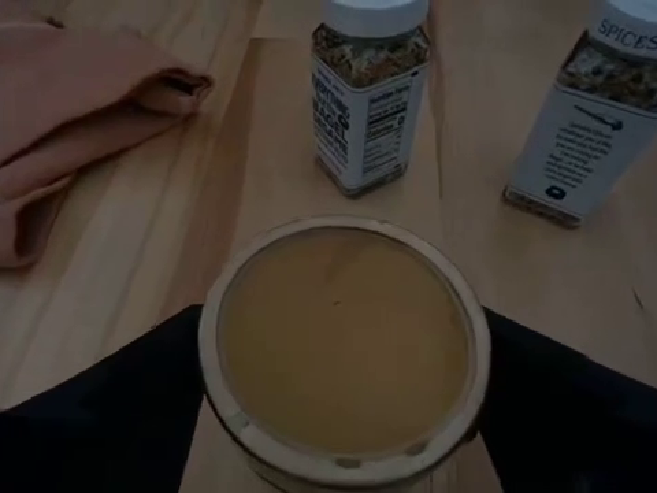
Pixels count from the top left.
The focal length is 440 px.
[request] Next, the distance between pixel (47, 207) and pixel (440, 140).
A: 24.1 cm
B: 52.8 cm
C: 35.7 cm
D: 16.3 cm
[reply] A: 24.1 cm
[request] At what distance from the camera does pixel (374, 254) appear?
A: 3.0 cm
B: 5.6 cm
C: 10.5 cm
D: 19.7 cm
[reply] C: 10.5 cm
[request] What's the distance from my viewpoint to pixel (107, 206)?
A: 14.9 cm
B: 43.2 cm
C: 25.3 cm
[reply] C: 25.3 cm
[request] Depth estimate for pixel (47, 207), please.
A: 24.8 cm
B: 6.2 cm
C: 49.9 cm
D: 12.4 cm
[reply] A: 24.8 cm
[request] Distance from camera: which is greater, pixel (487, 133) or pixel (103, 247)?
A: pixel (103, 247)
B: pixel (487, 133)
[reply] B: pixel (487, 133)
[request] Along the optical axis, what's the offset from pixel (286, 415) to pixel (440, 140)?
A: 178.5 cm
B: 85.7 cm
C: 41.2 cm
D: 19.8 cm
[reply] D: 19.8 cm
